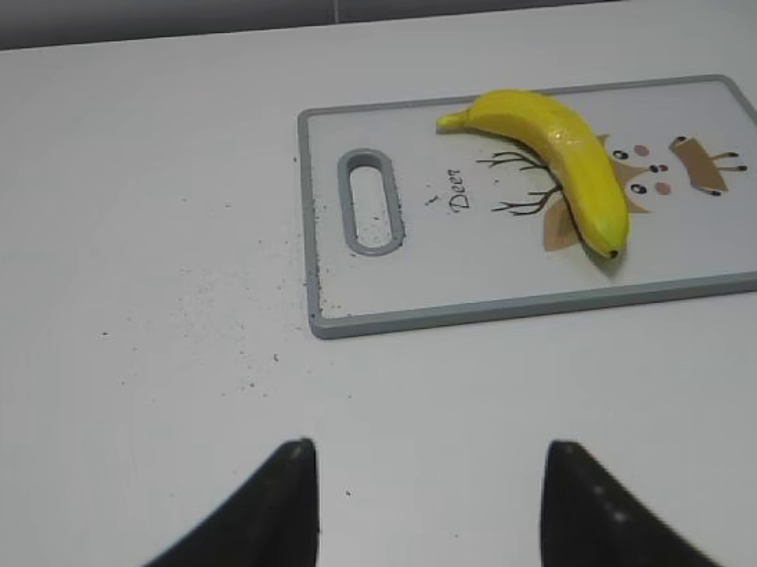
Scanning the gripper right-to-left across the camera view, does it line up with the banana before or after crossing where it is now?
before
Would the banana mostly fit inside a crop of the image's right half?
yes
